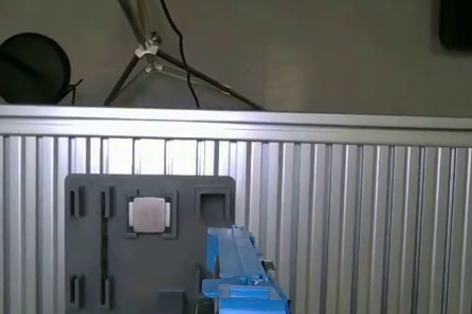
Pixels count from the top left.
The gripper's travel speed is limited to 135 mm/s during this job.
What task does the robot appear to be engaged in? The robot appears to be handling or placing a small part at a grey fixture plate.
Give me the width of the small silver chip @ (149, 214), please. approximately 2.0 inches
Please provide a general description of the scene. A dark grey plate with slots and recesses rests on a ridged, silver-coloured work surface, with a small, pale square piece seated in it. A blue gripper-like device extends over the plate from the lower edge of the view. Beyond the surface, the legs of a stand, a dark round object and a cable are visible against a grey floor.
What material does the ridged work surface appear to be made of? Metal, likely aluminium.
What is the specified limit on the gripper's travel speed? The gripper's travel speed is limited to 135 mm/s.
